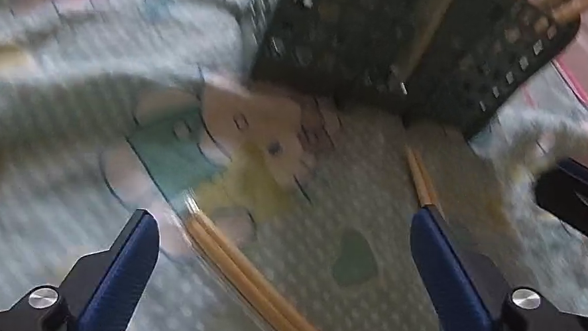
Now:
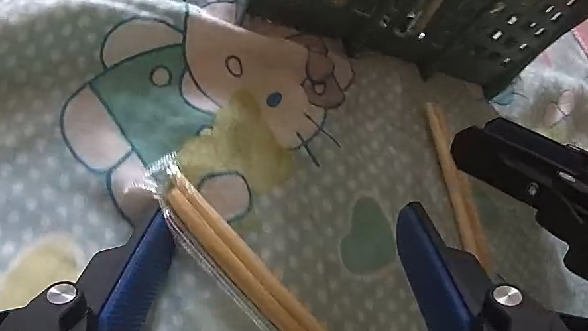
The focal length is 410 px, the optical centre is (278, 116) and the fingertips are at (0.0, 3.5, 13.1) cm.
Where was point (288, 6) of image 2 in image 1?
[286, 71]
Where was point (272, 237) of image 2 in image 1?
[273, 259]
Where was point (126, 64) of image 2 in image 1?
[155, 124]
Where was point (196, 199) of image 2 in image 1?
[210, 227]
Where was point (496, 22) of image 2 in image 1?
[469, 74]
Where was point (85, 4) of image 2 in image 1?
[121, 74]
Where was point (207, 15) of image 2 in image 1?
[219, 81]
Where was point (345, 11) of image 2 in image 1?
[334, 73]
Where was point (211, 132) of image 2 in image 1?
[221, 176]
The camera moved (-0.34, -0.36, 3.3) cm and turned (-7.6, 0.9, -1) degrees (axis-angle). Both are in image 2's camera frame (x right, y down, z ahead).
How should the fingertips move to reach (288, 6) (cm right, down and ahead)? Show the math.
Same point in image 1: (286, 71)
Lens distortion: small
Corrected for the turn = (286, 71) rotated by (7.6, -0.9, 1) degrees = (281, 15)
Parallax in y = 15 - 6 = 9 px, too small to triangulate
Depth by eye ≈ 17.2 cm
Right of the camera = (x - centre x) × depth / focal length = (288 - 278) × 17.2 / 410 = 0.4 cm
Down from the camera = (y - centre y) × depth / focal length = (6 - 116) × 17.2 / 410 = -4.6 cm
Offset = (right, down, depth) - fingertips = (0.4, -4.6, 17.2) - (0.0, 3.5, 13.1) = (0.4, -8.1, 4.1) cm
Between the fingers? no
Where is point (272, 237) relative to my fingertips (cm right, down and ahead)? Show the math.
Same point in image 1: (273, 259)
Lens distortion: small
Corrected for the turn = (273, 259) rotated by (7.6, -0.9, 1) degrees = (265, 200)
Parallax in y = 200 - 237 = -37 px
Pixels from centre = 200 - 116 = 84 px
Depth = (focal length × move down - pixels from centre × move ahead) / parallax = (410 × (-0.36) - 84 × 3.3) / (-37) = (-147.6 - 277.2) / (-37) = -424.8 / (-37) = 11.5 cm
Right of the camera = (x - centre x) × depth / focal length = (272 - 278) × 11.5 / 410 = -0.2 cm
Down from the camera = (y - centre y) × depth / focal length = (237 - 116) × 11.5 / 410 = 3.4 cm
Offset = (right, down, depth) - fingertips = (-0.2, 3.4, 11.5) - (0.0, 3.5, 13.1) = (-0.2, -0.1, -1.6) cm
Between the fingers? yes
